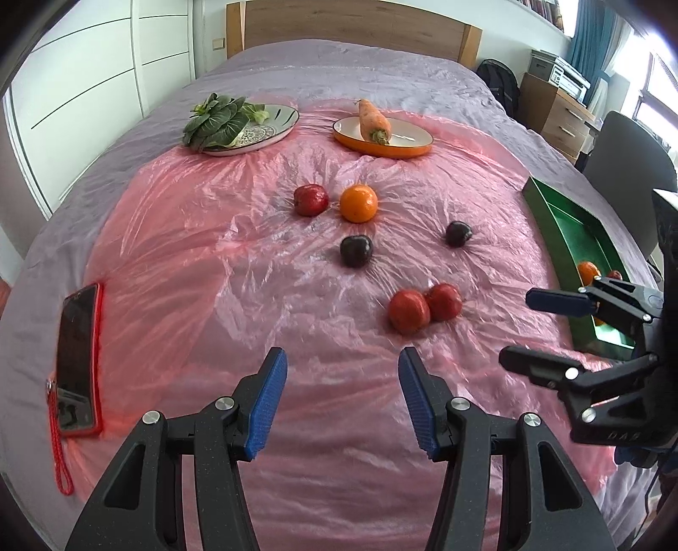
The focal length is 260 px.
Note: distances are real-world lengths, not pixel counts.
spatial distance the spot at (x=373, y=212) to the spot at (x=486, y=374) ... 18.4 cm
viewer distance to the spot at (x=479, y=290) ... 21.7 cm
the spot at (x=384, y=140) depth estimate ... 33.2 cm
